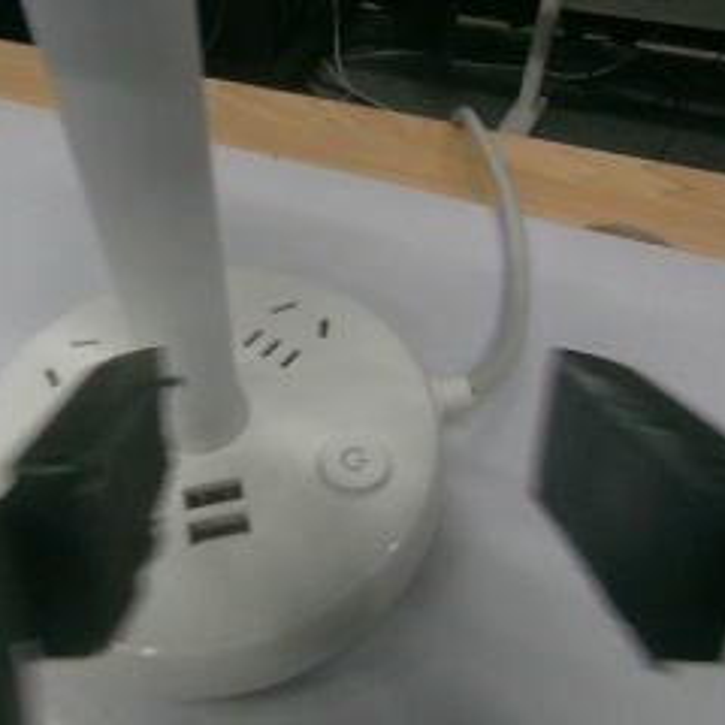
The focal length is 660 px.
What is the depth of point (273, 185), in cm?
28.5
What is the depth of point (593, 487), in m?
0.081
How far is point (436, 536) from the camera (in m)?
0.172
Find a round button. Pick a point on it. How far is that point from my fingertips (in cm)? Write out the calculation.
Where the fingertips would meet: at (341, 400), depth: about 11.2 cm
Round button: at (354, 454), depth: about 15.1 cm
Forward = object depth - fingertip depth = 15.1 - 11.2 = 3.9 cm
Right of the fingertips: about 0.6 cm
Down from the fingertips: about 1.5 cm
Total distance = sqrt(forward^2 + right^2 + down^2) = sqrt(3.9^2 + 0.6^2 + 1.5^2) = 4.2 cm
